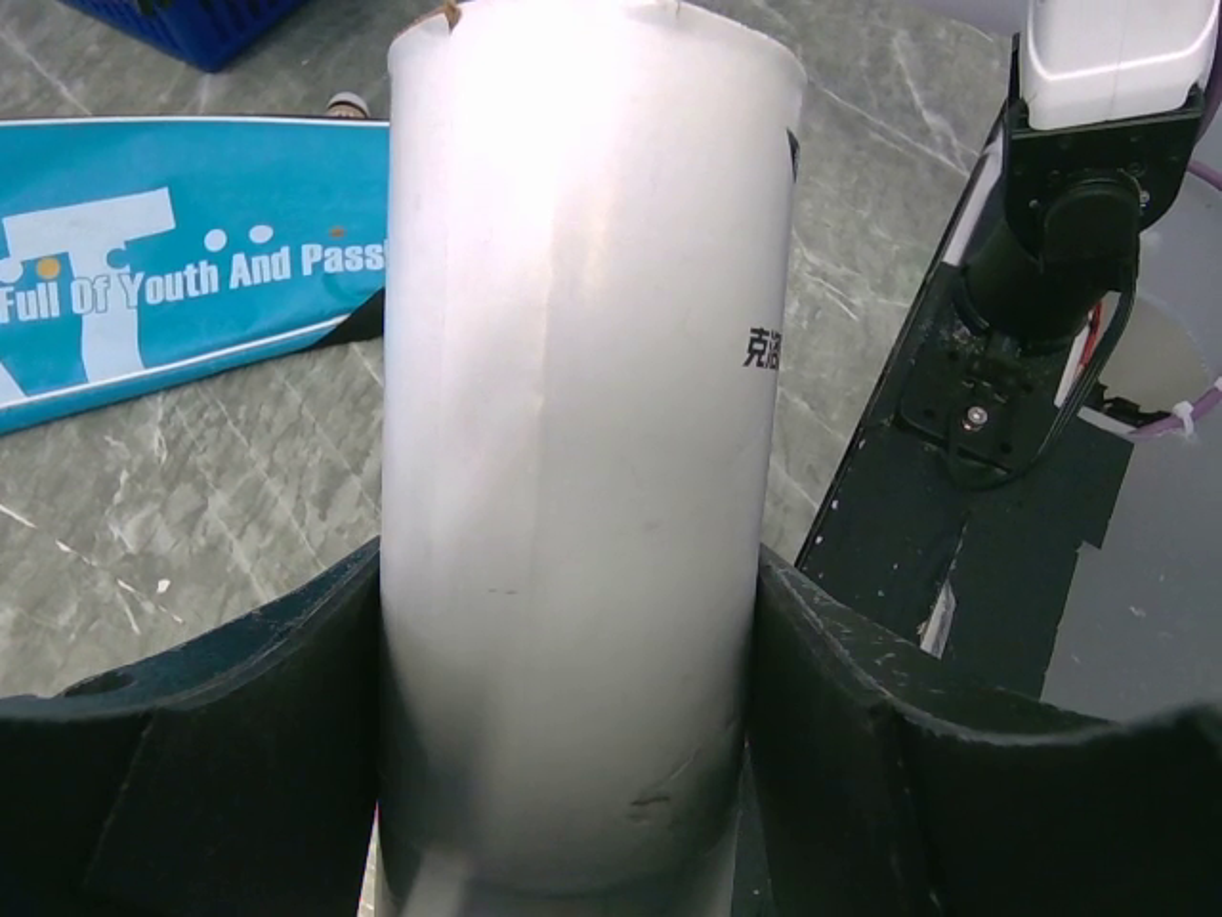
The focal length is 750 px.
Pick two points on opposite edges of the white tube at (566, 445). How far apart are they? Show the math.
Actual size ≈ 5.5 cm
Edge pixels: (385, 443), (769, 449)
Size in the image = √((769 − 385)² + (449 − 443)²) = 384 px
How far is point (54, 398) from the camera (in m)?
0.372
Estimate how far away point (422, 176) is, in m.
0.097
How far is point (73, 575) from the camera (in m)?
0.348
